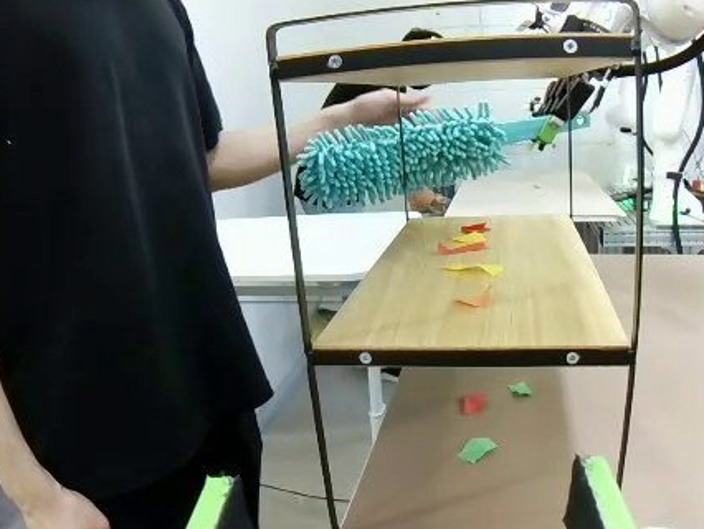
Prompt: What is the true 3D distance from the spot at [17, 66] to the spot at [166, 78]? No need to be exact.
Response: around 196 mm

Prompt: how far apart the spot at [136, 172] and the spot at [671, 22]
No need to be exact.
Response: around 704 mm

Prompt: What is the direct line distance between the spot at [152, 455] and the spot at [23, 214]? No need to be exact.
Response: around 257 mm

Prompt: The spot at [152, 455]: less than 200 mm from camera? Return a boolean.
Response: false

Prompt: Relative to the camera, is the spot at [671, 22] nearer than the spot at [17, 66]? Return a boolean.
Response: false

Prompt: How much farther off is the spot at [286, 500] than the spot at [136, 172]? No need to be exact.
Response: around 1286 mm

